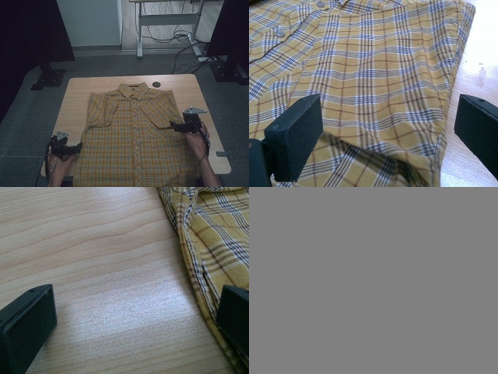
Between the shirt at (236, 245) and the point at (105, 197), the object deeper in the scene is the point at (105, 197).
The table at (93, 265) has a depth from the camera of 115 mm.
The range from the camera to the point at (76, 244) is 122 mm.
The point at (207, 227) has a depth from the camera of 120 mm.
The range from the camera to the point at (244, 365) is 85 mm.
